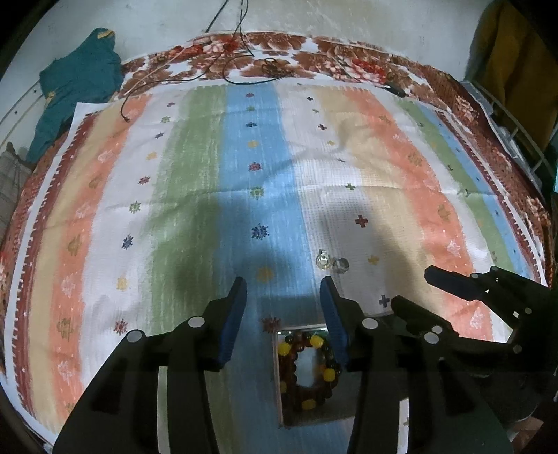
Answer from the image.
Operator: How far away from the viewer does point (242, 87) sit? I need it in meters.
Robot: 0.441 meters
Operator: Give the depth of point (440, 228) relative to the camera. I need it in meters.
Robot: 0.294 meters
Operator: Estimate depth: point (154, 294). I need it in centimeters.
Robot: 20.9 centimeters
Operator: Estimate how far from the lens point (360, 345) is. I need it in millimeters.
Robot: 69 millimeters
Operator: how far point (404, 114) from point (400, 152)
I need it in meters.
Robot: 0.224 meters
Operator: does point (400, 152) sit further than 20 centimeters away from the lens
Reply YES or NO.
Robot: YES
